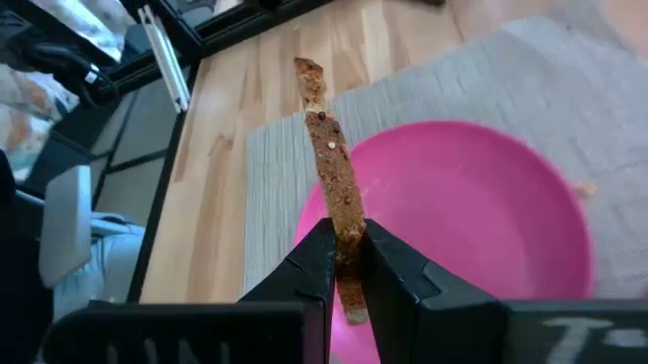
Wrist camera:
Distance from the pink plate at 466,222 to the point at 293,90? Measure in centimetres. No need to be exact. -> About 26 cm apart.
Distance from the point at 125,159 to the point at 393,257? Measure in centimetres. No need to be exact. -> About 227 cm apart.
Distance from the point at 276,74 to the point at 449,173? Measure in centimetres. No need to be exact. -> About 27 cm apart.
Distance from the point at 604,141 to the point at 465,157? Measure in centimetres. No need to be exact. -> About 9 cm apart.
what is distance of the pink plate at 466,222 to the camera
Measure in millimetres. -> Depth: 246 mm.
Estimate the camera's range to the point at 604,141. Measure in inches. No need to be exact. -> Around 9 in.
